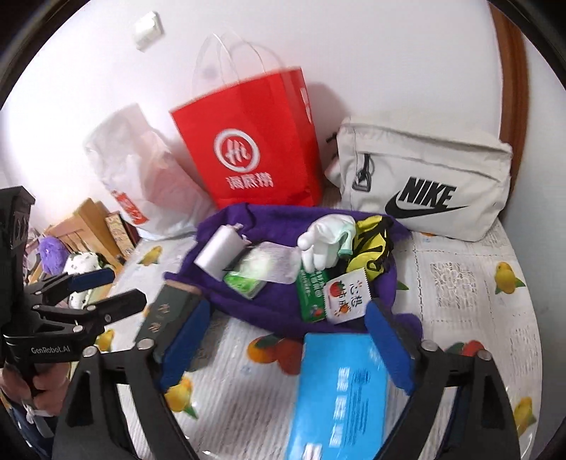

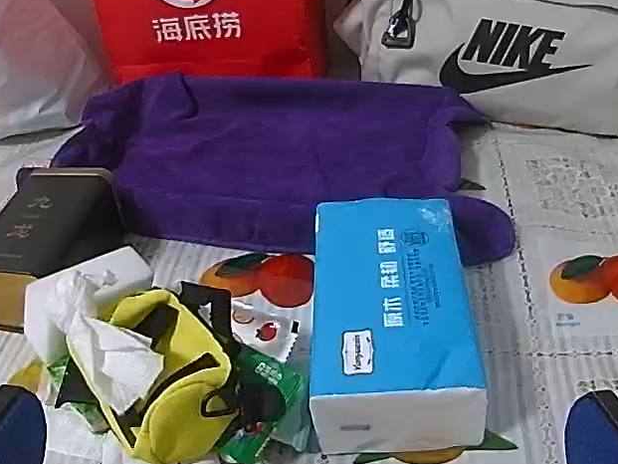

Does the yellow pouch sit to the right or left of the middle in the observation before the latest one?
Right
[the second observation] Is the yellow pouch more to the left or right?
Left
